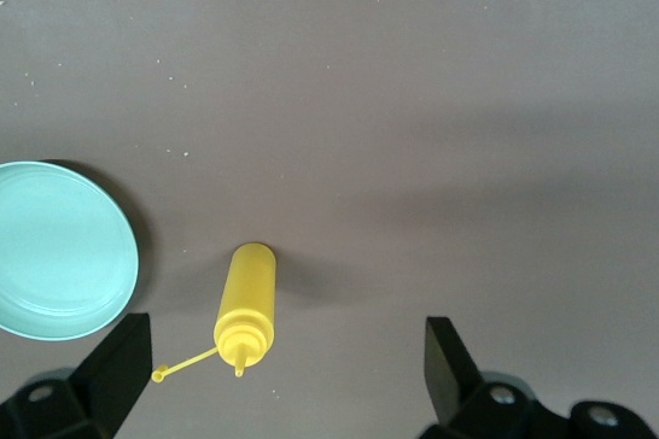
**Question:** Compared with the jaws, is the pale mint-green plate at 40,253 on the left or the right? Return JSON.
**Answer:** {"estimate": "left"}

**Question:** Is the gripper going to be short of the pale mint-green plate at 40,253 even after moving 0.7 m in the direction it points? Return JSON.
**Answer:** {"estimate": false}

